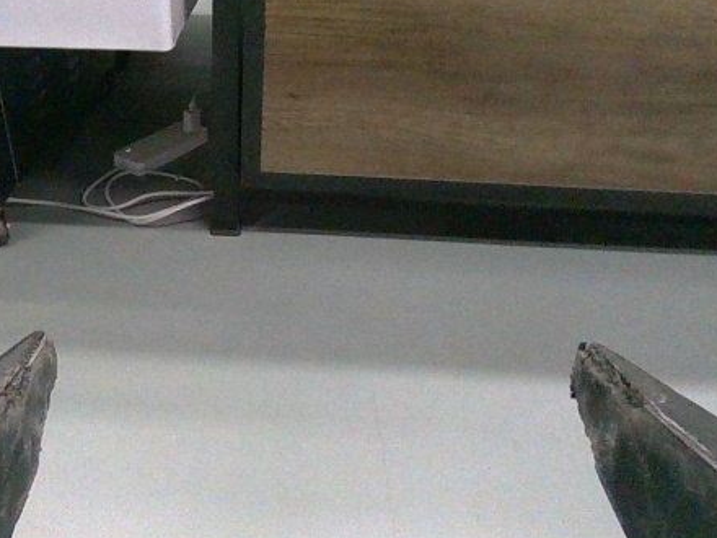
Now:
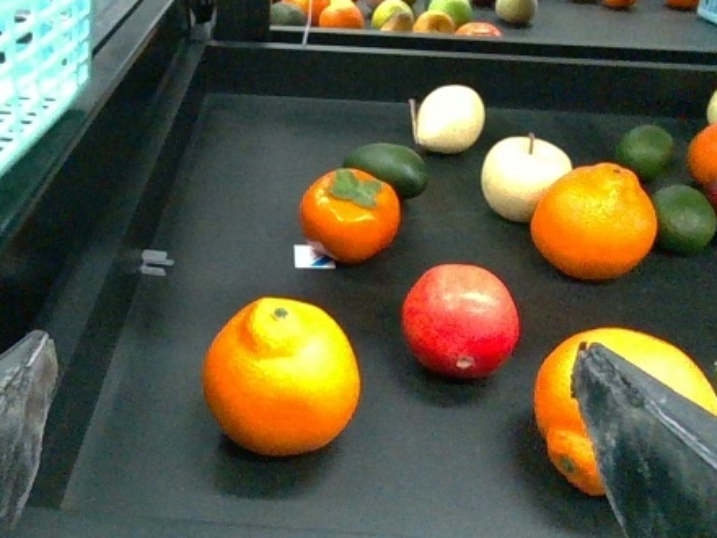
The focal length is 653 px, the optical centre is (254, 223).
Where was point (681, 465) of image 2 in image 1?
on the gripper
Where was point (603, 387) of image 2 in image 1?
on the gripper
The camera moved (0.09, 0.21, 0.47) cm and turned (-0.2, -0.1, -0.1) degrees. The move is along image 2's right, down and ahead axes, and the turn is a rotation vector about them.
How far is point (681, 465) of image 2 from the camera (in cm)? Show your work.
In image 1: it moves with the camera, so can't triangulate
Depth by eye ≈ 7.8 cm
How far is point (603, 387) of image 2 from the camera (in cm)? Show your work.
In image 1: it moves with the camera, so can't triangulate
Depth by eye ≈ 9.3 cm
